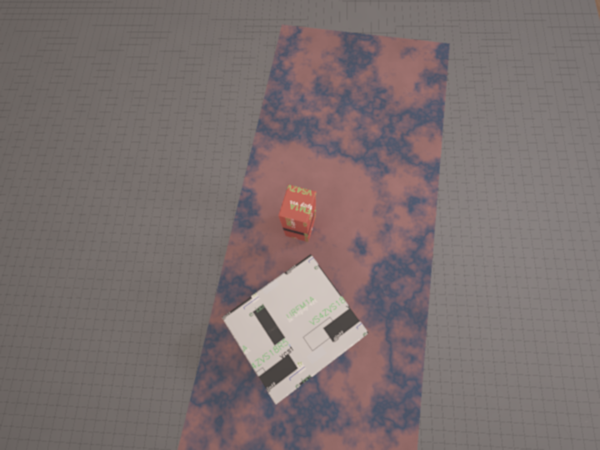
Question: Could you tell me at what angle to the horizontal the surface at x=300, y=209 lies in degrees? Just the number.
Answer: 0

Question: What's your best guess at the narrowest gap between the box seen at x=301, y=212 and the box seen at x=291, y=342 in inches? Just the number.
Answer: 0.9

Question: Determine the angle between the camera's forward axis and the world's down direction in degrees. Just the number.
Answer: 16

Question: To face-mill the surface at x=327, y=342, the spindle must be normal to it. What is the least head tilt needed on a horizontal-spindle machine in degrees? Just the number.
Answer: 90

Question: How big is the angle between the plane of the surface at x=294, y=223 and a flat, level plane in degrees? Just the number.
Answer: 89

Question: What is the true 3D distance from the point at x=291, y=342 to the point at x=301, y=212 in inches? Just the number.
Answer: 4.0

